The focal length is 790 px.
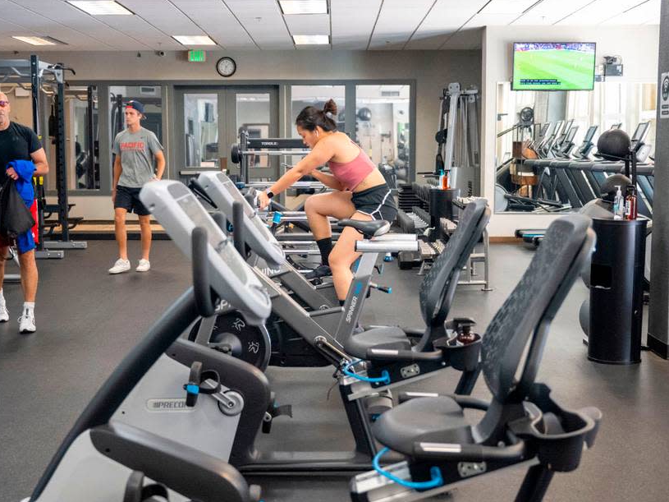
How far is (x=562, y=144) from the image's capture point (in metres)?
10.5

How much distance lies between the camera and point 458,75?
487 inches

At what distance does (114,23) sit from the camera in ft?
30.7

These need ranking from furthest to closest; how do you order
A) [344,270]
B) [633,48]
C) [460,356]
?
[633,48] > [344,270] > [460,356]

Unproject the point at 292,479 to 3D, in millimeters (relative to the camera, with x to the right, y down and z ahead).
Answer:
(-147, 795, 2774)

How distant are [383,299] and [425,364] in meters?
3.42

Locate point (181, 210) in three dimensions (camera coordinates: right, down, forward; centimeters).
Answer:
(-31, -8, 159)

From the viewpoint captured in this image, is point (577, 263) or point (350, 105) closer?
point (577, 263)

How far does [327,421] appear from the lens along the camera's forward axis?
3.37 m

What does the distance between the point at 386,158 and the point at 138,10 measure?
17.5 feet

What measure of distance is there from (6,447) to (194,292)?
1.90 meters

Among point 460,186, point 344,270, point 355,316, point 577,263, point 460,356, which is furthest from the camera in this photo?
point 460,186

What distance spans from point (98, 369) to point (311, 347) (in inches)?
63.0

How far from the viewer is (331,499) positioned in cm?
262

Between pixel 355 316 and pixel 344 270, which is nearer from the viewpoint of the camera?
pixel 355 316

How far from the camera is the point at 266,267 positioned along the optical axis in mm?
4651

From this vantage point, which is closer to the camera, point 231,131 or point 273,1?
point 273,1

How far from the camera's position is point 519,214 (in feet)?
33.8

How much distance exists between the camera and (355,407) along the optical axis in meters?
2.79

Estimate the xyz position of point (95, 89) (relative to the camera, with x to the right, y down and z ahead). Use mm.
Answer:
(-3765, -2550, 12266)

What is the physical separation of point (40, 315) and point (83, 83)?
7.60 m

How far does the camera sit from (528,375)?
1.72 metres

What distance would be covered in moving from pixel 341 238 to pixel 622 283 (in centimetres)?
157
